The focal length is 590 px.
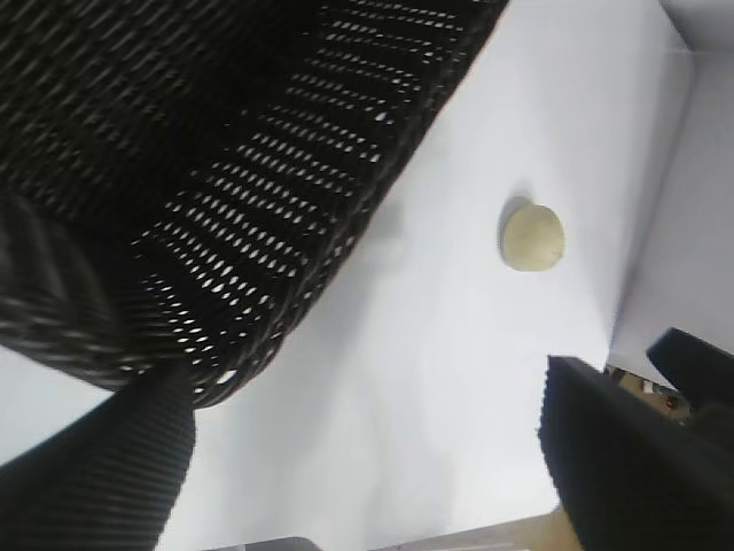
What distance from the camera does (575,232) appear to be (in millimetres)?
772

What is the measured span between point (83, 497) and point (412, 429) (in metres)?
0.542

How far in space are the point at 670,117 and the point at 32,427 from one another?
0.960 meters

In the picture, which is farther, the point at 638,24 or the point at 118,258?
the point at 638,24

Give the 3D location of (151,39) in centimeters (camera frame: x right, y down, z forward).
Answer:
(-11.3, -11.3, 30.5)

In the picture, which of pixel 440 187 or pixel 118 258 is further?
pixel 440 187

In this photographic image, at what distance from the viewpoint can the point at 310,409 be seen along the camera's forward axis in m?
0.477

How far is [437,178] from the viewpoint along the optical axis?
53.5 cm

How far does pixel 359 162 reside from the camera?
295 mm

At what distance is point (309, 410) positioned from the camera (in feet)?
1.567

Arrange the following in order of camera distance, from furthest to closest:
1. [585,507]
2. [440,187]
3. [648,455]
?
[440,187] → [585,507] → [648,455]

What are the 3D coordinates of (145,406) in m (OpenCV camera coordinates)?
(-0.037, 0.024, 0.096)

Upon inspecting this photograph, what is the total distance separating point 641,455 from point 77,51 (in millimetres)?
293

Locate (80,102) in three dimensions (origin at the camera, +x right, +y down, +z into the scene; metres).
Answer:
(-0.141, -0.076, 0.288)

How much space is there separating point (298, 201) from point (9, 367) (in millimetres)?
157

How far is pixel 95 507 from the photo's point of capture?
0.259 ft

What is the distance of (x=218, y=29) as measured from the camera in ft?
1.071

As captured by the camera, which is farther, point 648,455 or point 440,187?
point 440,187

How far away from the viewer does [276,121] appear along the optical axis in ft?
1.108

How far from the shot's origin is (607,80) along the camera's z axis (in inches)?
29.27

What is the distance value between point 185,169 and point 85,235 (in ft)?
0.213

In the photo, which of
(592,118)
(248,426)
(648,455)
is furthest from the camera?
(592,118)

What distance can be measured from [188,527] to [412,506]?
28.2 cm
